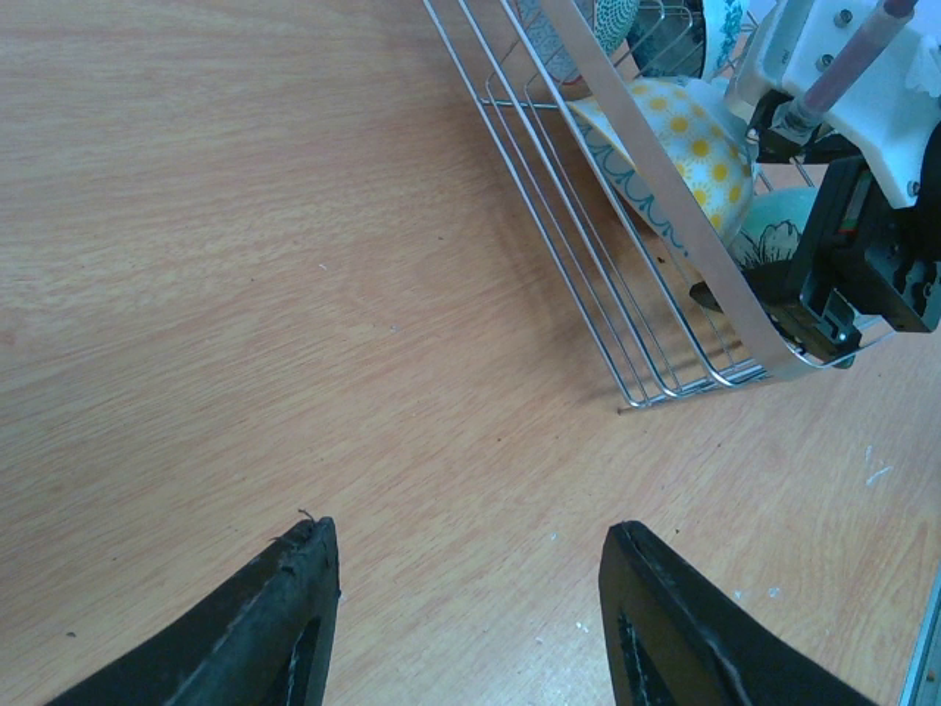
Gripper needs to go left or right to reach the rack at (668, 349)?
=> right
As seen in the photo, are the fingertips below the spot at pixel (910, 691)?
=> no
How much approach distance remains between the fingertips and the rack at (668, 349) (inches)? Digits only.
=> 10.0
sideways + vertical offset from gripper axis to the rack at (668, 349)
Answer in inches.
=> right 4.8, down 3.3
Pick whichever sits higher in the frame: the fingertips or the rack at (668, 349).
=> the rack at (668, 349)
